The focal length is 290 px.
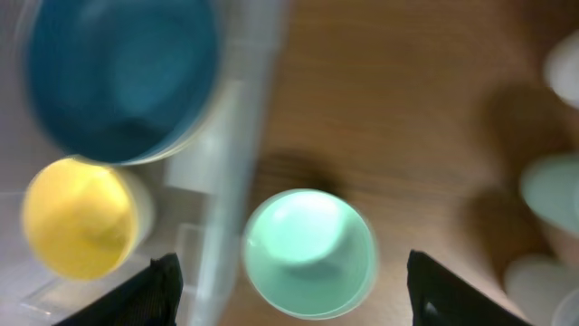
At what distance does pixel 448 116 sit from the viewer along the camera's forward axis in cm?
28.9

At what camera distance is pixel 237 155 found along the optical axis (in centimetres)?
31.9

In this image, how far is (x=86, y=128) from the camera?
0.941ft

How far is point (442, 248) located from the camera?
0.972 feet

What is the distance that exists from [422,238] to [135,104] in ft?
1.069

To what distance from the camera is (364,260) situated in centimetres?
27.3

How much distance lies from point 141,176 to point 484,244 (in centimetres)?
37.1

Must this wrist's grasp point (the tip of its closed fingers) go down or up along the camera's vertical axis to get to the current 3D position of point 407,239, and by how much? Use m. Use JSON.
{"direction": "down", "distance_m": 0.045}

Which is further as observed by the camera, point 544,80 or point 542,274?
point 544,80

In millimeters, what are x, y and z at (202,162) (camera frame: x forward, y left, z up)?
(322, 93, -1)

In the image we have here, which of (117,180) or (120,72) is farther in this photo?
(120,72)

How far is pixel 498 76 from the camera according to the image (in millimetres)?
281

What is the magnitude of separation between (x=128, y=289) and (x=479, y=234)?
32.2 centimetres

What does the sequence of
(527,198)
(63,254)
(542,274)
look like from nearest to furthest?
(542,274), (527,198), (63,254)

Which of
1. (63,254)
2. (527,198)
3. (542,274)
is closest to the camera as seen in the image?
(542,274)

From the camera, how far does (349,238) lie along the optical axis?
29.8cm

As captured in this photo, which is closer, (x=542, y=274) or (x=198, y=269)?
(x=542, y=274)

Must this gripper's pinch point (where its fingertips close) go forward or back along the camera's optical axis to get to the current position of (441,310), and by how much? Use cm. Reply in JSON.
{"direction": "back", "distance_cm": 2.1}

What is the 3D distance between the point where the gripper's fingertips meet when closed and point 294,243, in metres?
0.227

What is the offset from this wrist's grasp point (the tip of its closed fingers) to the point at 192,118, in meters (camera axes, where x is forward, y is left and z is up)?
(0.157, 0.081, 0.072)

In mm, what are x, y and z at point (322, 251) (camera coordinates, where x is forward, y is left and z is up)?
(312, -38, -95)

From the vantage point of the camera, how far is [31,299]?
0.367 meters

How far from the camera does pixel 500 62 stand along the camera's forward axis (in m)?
0.281

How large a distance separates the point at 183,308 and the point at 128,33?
0.313 metres

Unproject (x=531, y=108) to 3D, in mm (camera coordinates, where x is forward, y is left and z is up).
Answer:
(279, -235, 51)

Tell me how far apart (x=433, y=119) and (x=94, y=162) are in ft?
1.051

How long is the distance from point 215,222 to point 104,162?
12.7cm
